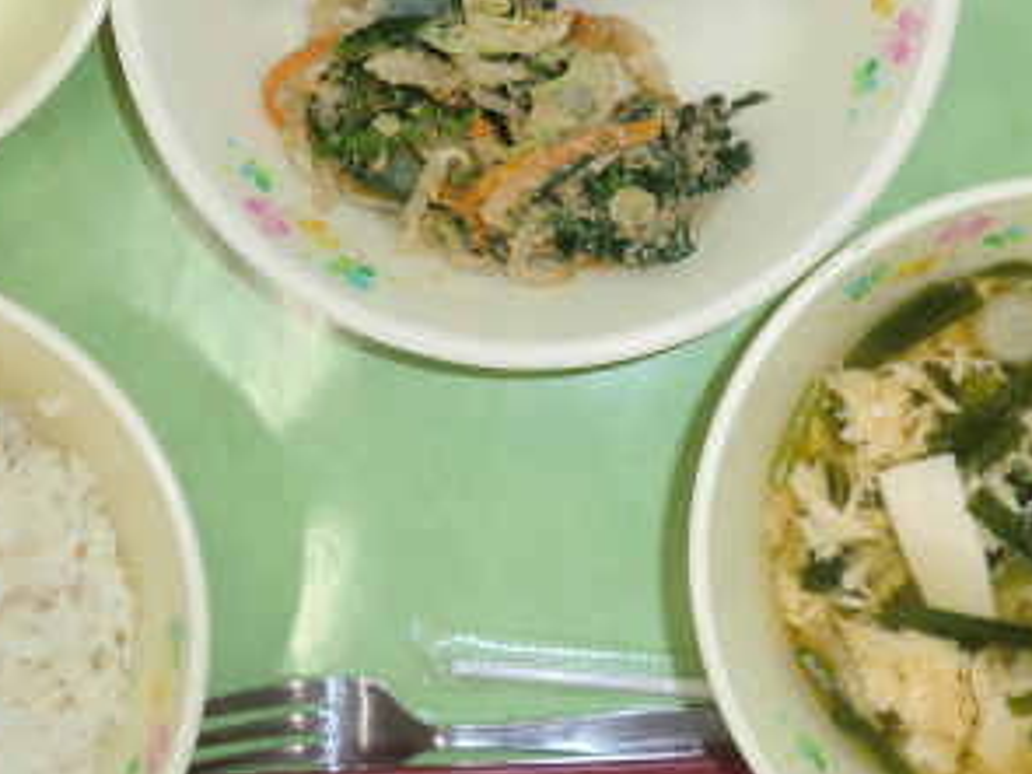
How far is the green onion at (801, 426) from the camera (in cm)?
31.2
